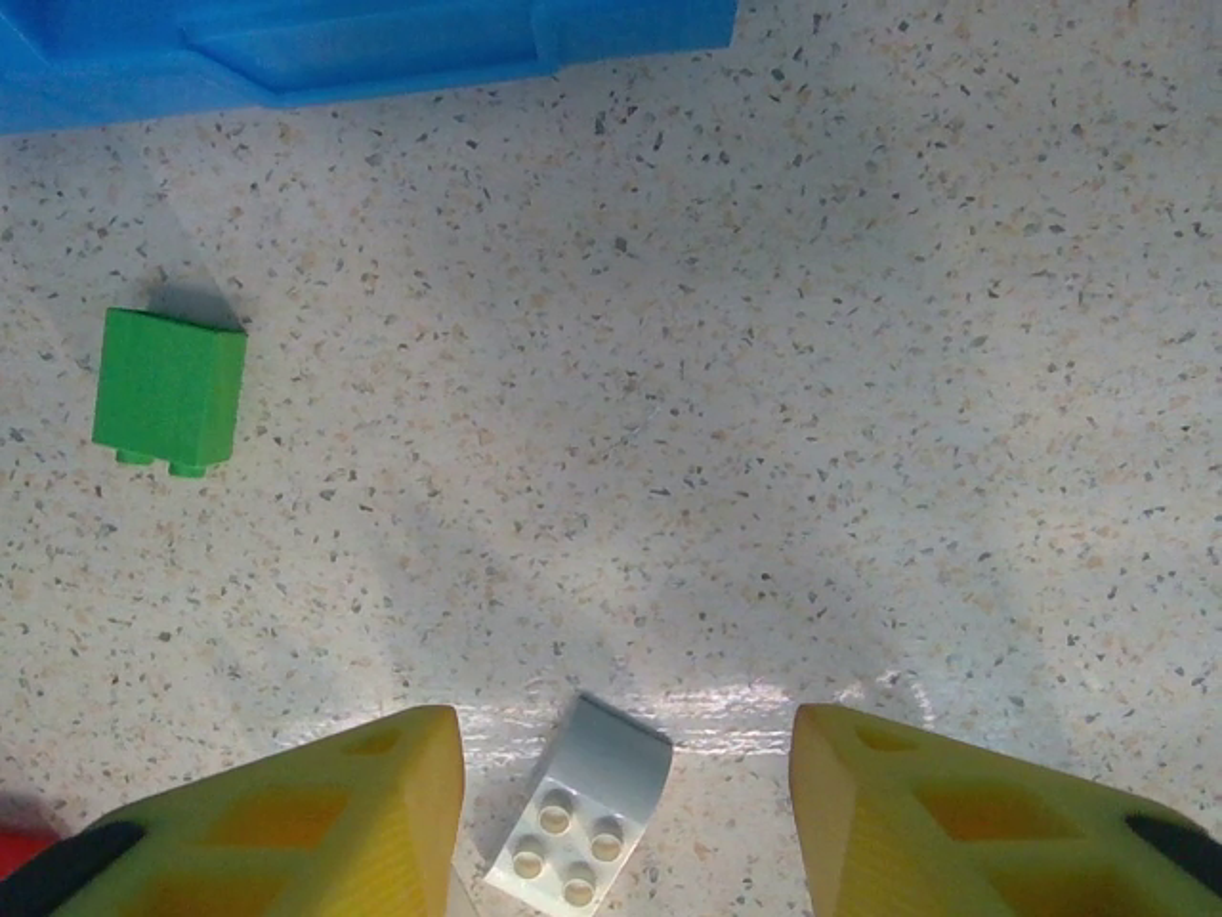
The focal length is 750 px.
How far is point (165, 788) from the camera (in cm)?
23.6
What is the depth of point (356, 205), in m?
0.206
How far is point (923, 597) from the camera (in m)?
0.209
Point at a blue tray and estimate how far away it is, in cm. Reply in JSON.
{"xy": [382, 48], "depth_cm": 15.8}
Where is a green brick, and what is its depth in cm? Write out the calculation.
Position in the image: (170, 388)
Opposite edges: (160, 458), (177, 320)
Size in the image = √((177 - 160)² + (458 - 320)²) = 139 px
True size ≈ 3.8 cm
Distance = focal length × true size / size in the image = 750 × 3.8 / 139 = 20.5 cm
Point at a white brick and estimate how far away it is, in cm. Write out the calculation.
Position in the image: (579, 828)
Opposite edges: (533, 787), (639, 840)
Size in the image = √((639 - 533)² + (840 - 787)²) = 119 px
True size ≈ 3.2 cm
Distance = focal length × true size / size in the image = 750 × 3.2 / 119 = 20.2 cm
